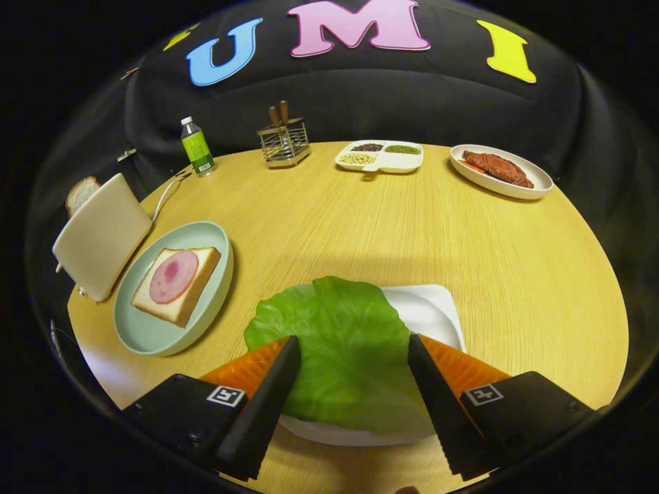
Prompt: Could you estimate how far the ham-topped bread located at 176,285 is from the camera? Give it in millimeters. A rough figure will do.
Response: about 205 millimeters

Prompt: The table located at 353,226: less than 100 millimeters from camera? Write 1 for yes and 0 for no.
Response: 0

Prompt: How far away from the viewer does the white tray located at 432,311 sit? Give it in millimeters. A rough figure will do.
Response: about 152 millimeters

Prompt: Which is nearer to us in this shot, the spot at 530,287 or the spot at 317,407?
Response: the spot at 317,407

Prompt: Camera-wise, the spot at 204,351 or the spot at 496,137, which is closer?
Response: the spot at 204,351

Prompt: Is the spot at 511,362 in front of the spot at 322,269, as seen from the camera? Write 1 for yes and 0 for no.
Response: 1

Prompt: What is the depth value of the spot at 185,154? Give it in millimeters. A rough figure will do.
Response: about 761 millimeters

